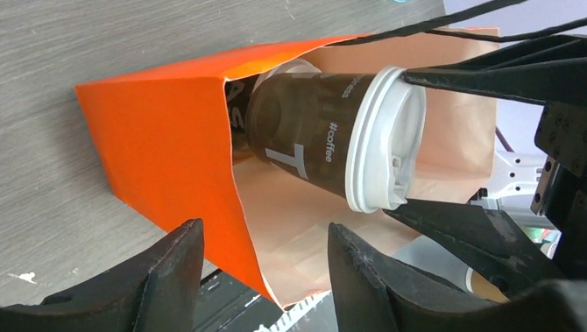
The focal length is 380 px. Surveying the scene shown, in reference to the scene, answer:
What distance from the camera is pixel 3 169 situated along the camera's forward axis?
1.010 ft

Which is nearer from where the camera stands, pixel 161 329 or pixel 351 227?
pixel 161 329

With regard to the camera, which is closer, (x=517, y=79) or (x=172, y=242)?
(x=172, y=242)

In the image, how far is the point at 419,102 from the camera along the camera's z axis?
0.231 metres

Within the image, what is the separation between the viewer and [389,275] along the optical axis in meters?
0.088

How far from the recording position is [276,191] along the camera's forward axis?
1.008 ft

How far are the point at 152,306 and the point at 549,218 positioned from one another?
0.215m

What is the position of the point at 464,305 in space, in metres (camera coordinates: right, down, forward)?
(0.030, 0.024, 0.066)

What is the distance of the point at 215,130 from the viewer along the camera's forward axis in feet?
0.560

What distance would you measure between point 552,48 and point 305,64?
0.467 feet

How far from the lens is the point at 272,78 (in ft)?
0.848

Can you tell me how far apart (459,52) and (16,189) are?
36.6 centimetres

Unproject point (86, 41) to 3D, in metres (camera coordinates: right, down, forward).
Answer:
(-0.197, -0.118, 0.351)

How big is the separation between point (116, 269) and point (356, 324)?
0.062 m

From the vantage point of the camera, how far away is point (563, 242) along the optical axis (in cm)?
19.2

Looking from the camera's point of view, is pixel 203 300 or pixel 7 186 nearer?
pixel 7 186

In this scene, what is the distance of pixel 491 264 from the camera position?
198 millimetres

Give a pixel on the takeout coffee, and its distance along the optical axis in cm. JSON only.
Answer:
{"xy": [311, 130], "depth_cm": 22.1}
